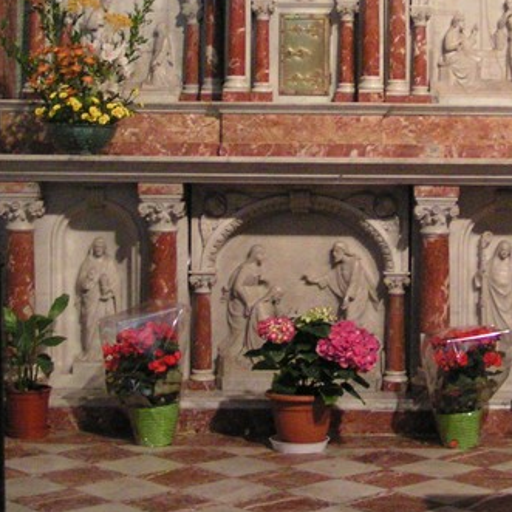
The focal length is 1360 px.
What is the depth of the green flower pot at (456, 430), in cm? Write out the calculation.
Edges: (435, 421), (483, 421)
Physical size: about 16.4 cm
Size in the image = 483 - 435 = 48 px
Depth = focal length * physical size / size in the image = 1360 * 16.4 / 48 = 464.7 cm
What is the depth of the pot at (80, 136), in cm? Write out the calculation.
Edges: (46, 137), (112, 140)
Physical size: about 24.7 cm
Size in the image = sqrt((112 - 46)^2 + (140 - 137)^2) = 66 px
Depth = focal length * physical size / size in the image = 1360 * 24.7 / 66 = 509.0 cm
